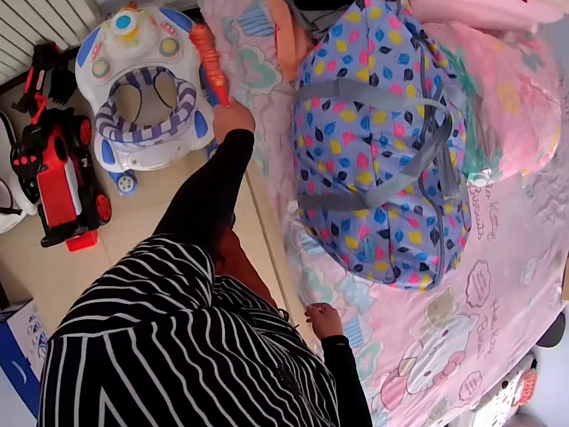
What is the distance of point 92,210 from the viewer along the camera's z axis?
1.084 m

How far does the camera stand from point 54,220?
0.978 metres

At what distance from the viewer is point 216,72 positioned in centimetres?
61.4

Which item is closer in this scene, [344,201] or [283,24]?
[344,201]

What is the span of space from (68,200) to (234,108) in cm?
83.6

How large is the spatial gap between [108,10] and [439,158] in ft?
3.945

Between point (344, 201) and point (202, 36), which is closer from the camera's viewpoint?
point (344, 201)

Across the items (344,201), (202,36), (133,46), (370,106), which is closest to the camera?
(370,106)

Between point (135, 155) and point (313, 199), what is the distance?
626 millimetres

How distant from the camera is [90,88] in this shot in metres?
0.798

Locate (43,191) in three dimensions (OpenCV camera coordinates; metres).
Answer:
(-0.983, -0.071, 0.957)

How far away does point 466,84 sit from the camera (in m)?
0.598

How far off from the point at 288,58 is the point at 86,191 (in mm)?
983

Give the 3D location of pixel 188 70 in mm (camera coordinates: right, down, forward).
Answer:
(-307, -461, 867)

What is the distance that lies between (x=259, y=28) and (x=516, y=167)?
786 millimetres

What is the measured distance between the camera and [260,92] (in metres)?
0.704

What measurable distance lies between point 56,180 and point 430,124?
4.030 ft

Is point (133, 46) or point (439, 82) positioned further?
point (133, 46)

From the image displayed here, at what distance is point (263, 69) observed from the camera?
69.0 cm

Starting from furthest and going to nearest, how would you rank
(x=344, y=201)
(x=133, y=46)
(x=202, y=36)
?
(x=133, y=46) → (x=202, y=36) → (x=344, y=201)

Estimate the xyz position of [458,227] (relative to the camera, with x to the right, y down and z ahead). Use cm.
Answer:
(33.7, 3.2, 51.9)

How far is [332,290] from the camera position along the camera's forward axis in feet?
2.671

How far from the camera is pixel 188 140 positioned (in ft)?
3.034
